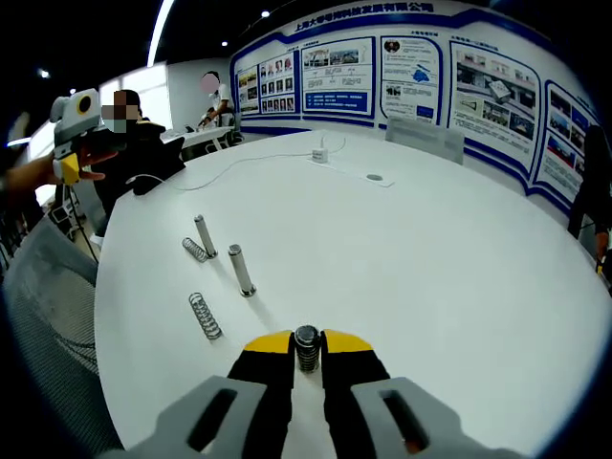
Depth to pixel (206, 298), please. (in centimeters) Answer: 18.5 cm
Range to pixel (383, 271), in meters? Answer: 0.215 m
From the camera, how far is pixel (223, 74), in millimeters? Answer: 3199 mm
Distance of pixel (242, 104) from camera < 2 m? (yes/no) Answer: no
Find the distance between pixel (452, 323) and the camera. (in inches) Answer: 5.9 in
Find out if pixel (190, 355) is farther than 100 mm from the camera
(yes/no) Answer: yes
